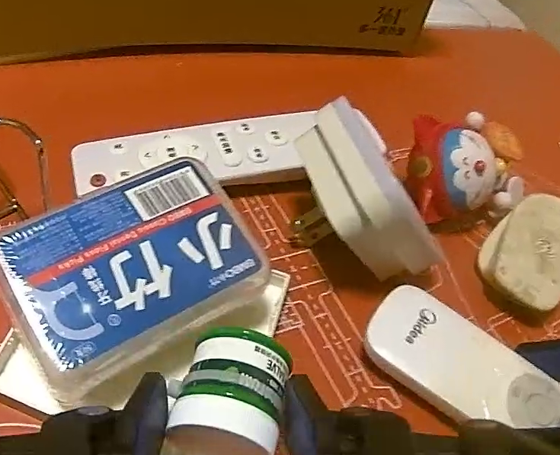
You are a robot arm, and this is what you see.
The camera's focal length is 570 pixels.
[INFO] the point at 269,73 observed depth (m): 0.333
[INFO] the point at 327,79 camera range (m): 0.344
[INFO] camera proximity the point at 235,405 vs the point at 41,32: point at 235,405
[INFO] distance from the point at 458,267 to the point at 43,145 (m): 0.204
